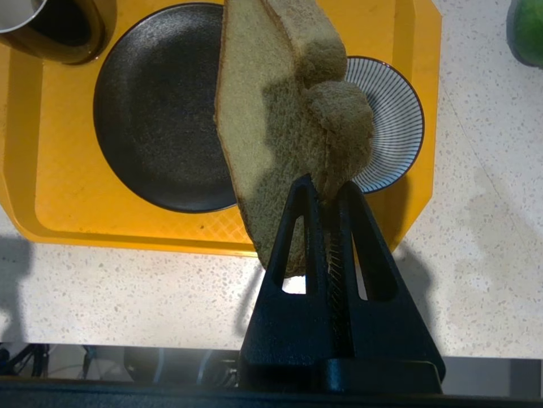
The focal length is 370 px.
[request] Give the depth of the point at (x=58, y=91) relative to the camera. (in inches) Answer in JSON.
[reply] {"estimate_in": 15}
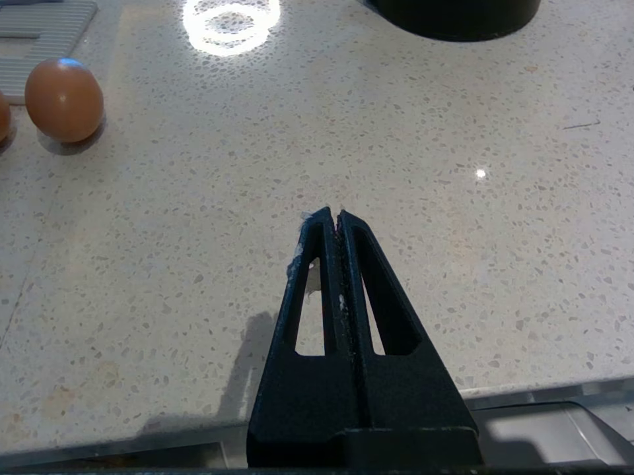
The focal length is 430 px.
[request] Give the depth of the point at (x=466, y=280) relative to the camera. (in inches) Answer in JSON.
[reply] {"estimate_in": 9}
